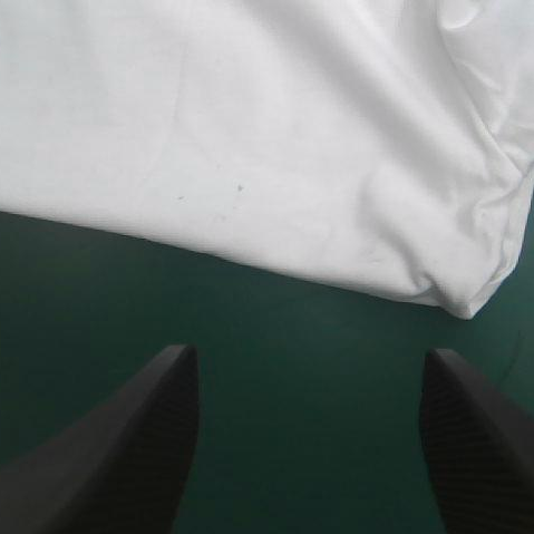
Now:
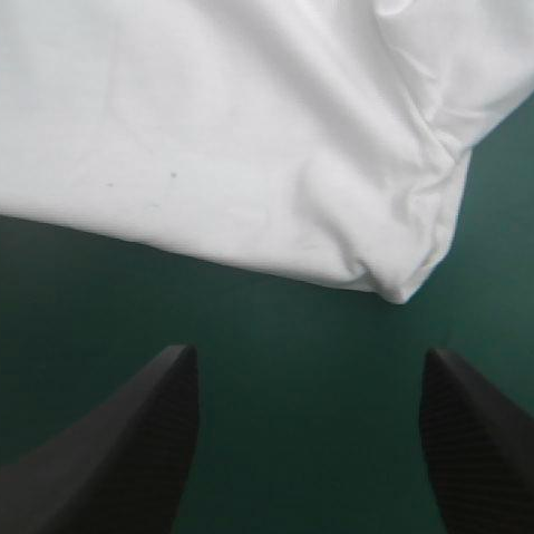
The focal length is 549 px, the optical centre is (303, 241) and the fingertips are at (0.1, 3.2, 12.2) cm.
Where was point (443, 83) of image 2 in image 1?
[508, 94]
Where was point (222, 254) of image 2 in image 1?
[287, 266]
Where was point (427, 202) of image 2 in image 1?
[494, 215]
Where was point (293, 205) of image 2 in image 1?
[357, 218]
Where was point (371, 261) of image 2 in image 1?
[436, 275]
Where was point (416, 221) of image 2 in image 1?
[483, 235]
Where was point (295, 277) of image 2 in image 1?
[360, 289]
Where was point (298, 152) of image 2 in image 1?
[361, 165]
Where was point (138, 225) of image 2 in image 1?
[207, 237]
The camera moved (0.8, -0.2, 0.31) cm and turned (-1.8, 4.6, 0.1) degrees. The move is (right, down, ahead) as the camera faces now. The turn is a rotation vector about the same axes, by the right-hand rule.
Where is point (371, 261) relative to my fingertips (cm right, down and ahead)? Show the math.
Match in image 1: (436, 275)
Lens distortion: small
Without the rotation = (436, 275) rotated by (1.8, -4.6, -0.1) degrees = (390, 257)
Disparity in x = 390 − 371 = 19 px
Pixels from centre = 390 − 303 = 87 px
Depth = (focal length × move right − pixels from centre × move ahead) / disparity = (549 × 0.8 − 87 × 0.31) / 19 = (439.2 − 26.97) / 19 = 412.23 / 19 = 21.7 cm
Right of the camera = (x − centre x) × depth / focal length = (371 − 303) × 21.7 / 549 = 2.7 cm
Down from the camera = (y − centre y) × depth / focal length = (261 − 241) × 21.7 / 549 = 0.8 cm
Offset = (right, down, depth) − fingertips = (2.7, 0.8, 21.7) − (0.1, 3.2, 12.2) = (2.6, -2.4, 9.5) cm
Between the fingers? no
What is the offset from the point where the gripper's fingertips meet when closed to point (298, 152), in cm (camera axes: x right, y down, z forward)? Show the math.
Match in image 1: (361, 165)
Lens distortion: small
Without the rotation = (361, 165) rotated by (1.8, -4.6, -0.1) degrees = (317, 148)
Disparity in x = 317 − 298 = 19 px
Pixels from centre = 317 − 303 = 14 px
Depth = (focal length × move right − pixels from centre × move ahead) / disparity = (549 × 0.8 − 14 × 0.31) / 19 = (439.2 − 4.34) / 19 = 434.86 / 19 = 22.9 cm
Right of the camera = (x − centre x) × depth / focal length = (298 − 303) × 22.9 / 549 = -0.2 cm
Down from the camera = (y − centre y) × depth / focal length = (152 − 241) × 22.9 / 549 = -3.7 cm
Offset = (right, down, depth) − fingertips = (-0.2, -3.7, 22.9) − (0.1, 3.2, 12.2) = (-0.3, -6.9, 10.7) cm
Between the fingers? no
